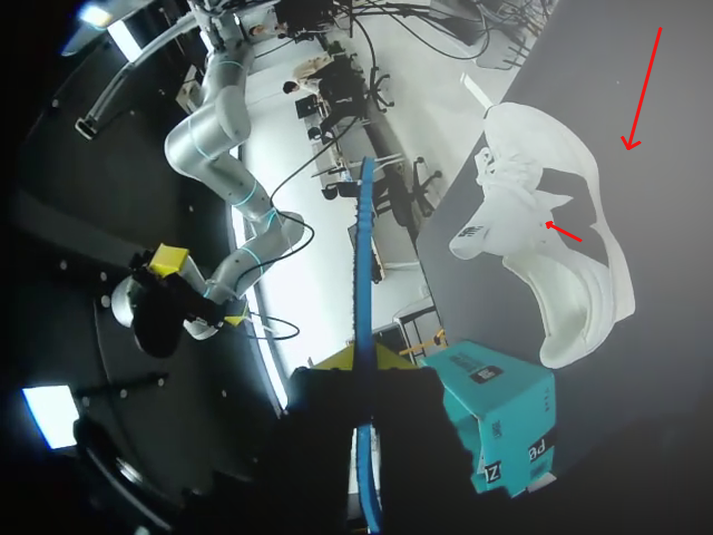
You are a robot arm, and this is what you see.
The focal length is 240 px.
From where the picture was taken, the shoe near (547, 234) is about 0.15 meters away.
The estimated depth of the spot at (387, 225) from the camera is 3.43 meters.
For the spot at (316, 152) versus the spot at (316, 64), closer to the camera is the spot at (316, 64).
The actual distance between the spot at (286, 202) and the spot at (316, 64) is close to 2.22 meters.
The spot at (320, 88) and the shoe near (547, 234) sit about 3.16 meters from each other.
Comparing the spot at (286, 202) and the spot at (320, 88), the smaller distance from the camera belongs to the spot at (320, 88).
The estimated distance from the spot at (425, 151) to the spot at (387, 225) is 1.44 meters.
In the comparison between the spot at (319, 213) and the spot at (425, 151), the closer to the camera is the spot at (425, 151).
